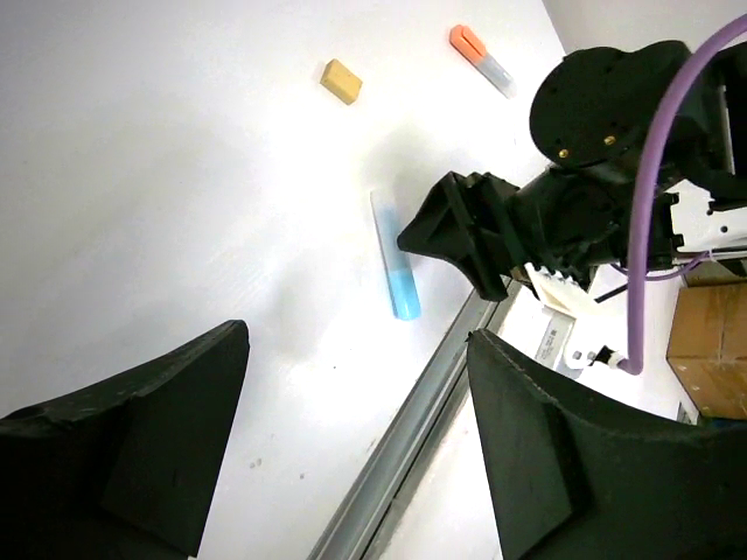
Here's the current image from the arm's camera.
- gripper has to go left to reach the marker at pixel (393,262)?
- no
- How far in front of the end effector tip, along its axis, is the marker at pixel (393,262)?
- roughly 196 millimeters
